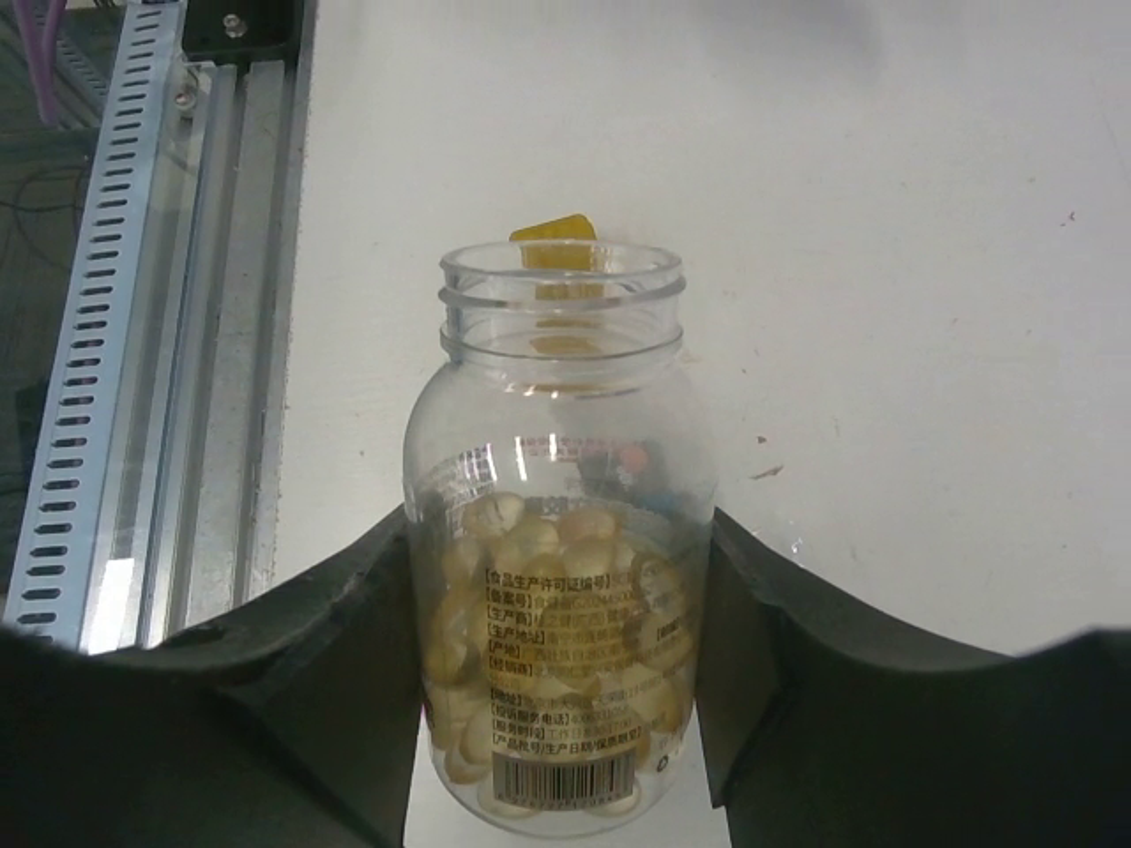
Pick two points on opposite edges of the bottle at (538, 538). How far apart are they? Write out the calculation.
Real span ≈ 4.8 cm
Edge pixels: (410, 538), (709, 538)
Apparent span = 709 - 410 = 299 px
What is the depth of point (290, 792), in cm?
7.0
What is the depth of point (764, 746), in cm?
8.5
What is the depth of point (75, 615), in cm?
31.7
